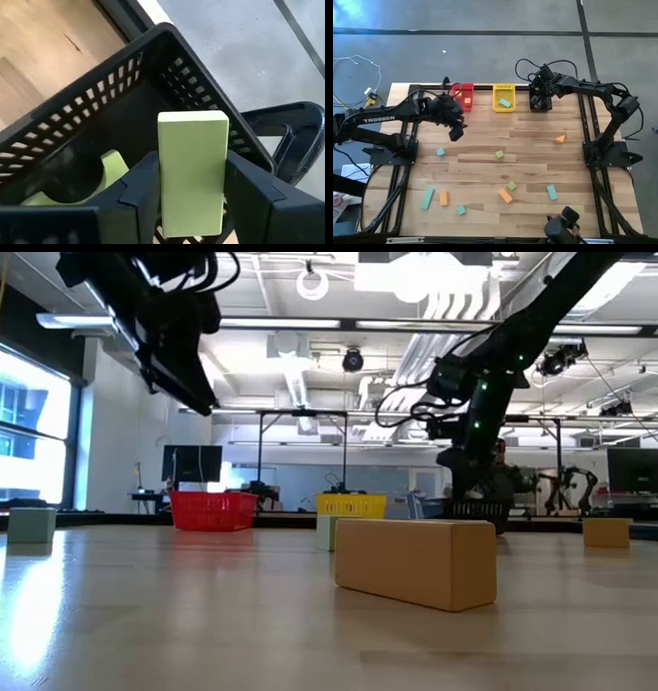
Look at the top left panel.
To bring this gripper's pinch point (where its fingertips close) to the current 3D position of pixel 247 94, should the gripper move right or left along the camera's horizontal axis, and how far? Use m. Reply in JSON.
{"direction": "right", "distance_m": 0.457}

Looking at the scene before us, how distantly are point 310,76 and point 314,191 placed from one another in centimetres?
71.9

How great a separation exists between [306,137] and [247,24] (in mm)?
1287

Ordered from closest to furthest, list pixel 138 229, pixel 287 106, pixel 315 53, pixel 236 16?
pixel 138 229 → pixel 287 106 → pixel 236 16 → pixel 315 53

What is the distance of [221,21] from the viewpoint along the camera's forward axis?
1194mm

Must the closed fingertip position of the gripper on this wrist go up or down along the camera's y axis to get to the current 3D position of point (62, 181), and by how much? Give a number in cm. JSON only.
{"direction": "down", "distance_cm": 2.0}

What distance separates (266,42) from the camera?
1.277m

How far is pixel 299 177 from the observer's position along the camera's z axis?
15.8 cm

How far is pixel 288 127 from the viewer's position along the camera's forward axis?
181 millimetres

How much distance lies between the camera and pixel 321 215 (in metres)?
0.040

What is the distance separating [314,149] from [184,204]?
4.59 inches

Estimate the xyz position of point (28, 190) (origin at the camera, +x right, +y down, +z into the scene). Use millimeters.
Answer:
(-84, 43, 140)

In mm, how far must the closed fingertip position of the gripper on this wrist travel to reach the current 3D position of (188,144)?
19

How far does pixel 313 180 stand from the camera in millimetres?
1304

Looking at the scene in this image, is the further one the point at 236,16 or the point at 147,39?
the point at 236,16

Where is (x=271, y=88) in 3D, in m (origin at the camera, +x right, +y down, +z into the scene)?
(0.635, -0.194, 1.251)

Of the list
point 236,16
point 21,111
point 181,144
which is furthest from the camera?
point 236,16

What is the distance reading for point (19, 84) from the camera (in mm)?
145

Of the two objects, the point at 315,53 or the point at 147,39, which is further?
the point at 315,53

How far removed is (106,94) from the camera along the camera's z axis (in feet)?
0.438

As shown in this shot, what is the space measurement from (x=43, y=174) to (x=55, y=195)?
0.052 feet

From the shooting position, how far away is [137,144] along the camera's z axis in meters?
0.162

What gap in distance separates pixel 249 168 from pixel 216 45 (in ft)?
3.918

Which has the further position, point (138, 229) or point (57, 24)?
point (57, 24)

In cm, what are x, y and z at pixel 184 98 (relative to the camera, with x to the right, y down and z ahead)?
(1.5, -1.6, 14.9)

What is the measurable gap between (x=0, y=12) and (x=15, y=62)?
3.4 centimetres

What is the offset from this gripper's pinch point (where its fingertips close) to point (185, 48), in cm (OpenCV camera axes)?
(-0.2, -6.0, 1.3)
